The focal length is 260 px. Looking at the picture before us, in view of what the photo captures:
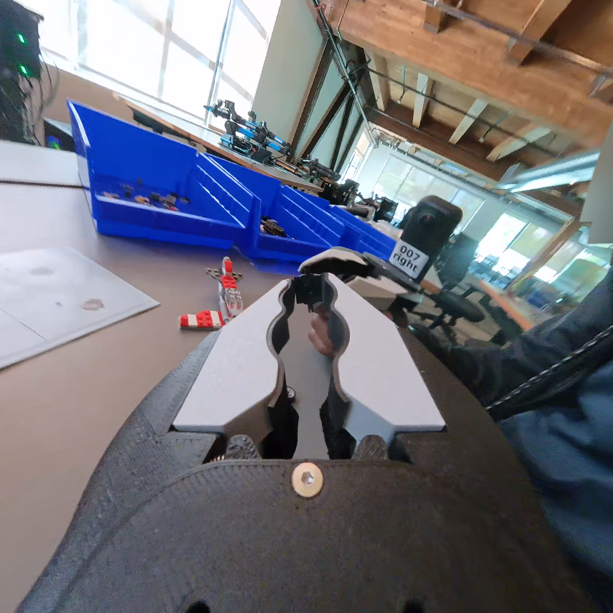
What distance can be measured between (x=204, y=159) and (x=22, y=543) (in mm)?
588

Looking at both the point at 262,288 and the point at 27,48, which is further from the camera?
the point at 27,48

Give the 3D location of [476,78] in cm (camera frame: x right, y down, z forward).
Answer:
(241.6, -324.8, 366.2)

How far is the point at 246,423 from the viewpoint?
66mm

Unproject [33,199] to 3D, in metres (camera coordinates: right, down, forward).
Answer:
(-0.353, -0.139, 0.333)

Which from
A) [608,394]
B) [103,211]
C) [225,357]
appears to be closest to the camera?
[225,357]

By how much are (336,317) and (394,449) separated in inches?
1.99

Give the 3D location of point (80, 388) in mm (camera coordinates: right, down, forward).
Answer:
(-154, 56, 176)

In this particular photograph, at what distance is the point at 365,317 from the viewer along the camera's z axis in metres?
0.100

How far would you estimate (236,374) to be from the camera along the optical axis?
0.078 metres

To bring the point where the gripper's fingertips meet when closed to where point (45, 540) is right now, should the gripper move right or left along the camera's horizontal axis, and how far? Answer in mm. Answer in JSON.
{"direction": "left", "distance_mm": 120}

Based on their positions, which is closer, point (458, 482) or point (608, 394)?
point (458, 482)

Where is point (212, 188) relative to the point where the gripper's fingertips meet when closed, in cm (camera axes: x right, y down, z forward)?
(-18.4, -21.6, 35.1)

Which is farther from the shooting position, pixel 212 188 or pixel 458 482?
pixel 212 188

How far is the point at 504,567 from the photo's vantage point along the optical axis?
1.58 inches

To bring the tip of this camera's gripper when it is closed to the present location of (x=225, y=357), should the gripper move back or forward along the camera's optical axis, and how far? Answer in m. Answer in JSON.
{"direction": "back", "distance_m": 0.069}

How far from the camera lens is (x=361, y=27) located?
3882mm

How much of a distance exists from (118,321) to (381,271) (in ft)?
0.833

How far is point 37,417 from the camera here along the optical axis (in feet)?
0.502

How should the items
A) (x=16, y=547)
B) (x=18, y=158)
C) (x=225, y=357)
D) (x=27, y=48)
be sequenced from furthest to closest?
(x=27, y=48) → (x=18, y=158) → (x=16, y=547) → (x=225, y=357)

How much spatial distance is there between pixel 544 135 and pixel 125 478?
264.38 inches

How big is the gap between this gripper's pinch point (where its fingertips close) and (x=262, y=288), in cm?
25.2

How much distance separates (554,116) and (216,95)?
455.5 centimetres

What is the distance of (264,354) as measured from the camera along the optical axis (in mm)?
85

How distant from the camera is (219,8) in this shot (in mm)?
2759

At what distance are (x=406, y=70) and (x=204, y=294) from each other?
6.644 metres

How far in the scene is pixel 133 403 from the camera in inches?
7.16
